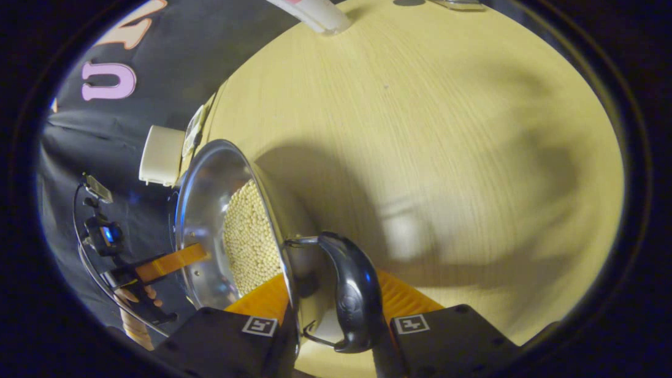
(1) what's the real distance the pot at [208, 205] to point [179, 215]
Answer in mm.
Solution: roughly 64 millimeters
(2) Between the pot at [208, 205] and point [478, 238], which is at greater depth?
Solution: the pot at [208, 205]
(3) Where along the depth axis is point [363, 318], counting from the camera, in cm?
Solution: roughly 7.0 centimeters
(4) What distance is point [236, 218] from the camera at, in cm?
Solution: roughly 24.7 centimeters
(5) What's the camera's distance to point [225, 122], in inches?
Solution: roughly 14.3 inches
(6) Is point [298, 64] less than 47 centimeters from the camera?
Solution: yes
